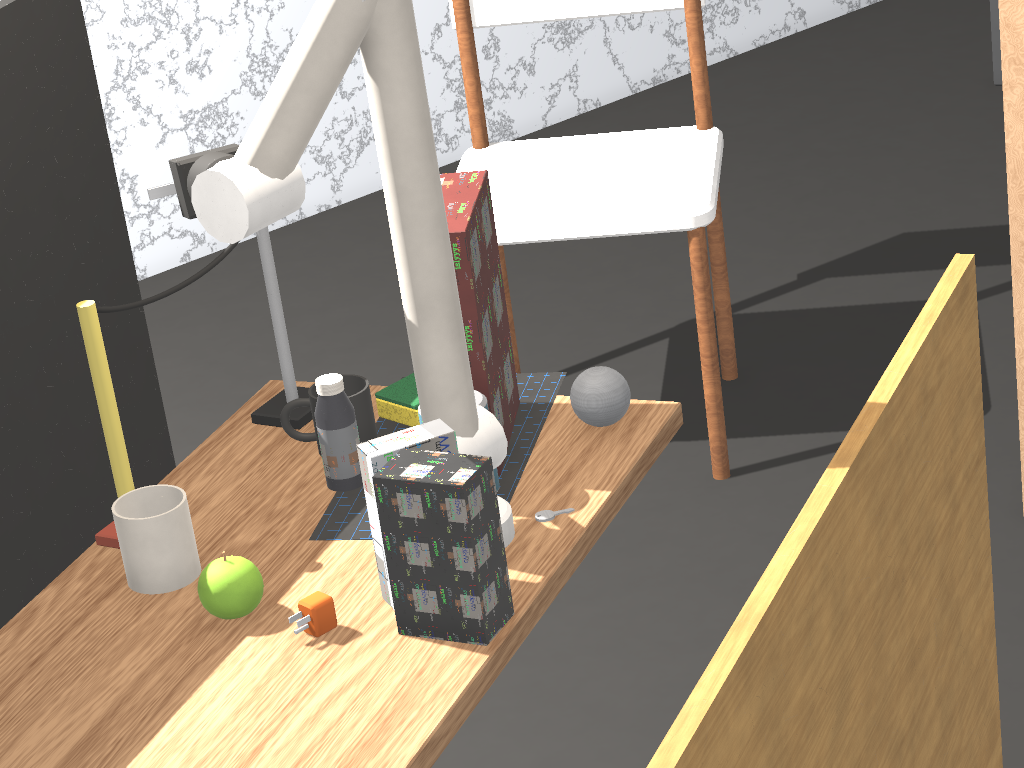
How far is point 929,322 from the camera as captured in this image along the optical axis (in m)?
2.455

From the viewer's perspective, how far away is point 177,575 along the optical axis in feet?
8.329

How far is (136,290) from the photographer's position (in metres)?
3.036

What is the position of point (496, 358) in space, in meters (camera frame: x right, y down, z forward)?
(-0.017, -0.028, 2.712)

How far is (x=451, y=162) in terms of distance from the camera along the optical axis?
18.218 ft

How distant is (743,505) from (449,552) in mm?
1600

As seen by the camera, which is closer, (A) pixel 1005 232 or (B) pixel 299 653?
(B) pixel 299 653

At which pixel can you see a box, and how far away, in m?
(444, 545), 2.327 m

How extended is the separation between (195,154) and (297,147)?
20.6 centimetres

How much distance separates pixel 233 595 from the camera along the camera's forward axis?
2.437 m

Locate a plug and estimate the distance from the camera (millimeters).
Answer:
(315, 614), 2401 millimeters

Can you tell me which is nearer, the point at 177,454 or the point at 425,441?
the point at 425,441

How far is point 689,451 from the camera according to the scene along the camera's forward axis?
4.069 meters

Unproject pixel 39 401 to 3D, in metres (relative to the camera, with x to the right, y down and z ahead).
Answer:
(-0.546, 0.020, 2.855)

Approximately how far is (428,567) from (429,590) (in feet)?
0.084

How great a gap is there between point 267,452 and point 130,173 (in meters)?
2.337

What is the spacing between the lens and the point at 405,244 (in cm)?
239.7

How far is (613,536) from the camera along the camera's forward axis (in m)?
3.833

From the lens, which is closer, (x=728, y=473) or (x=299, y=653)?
(x=299, y=653)
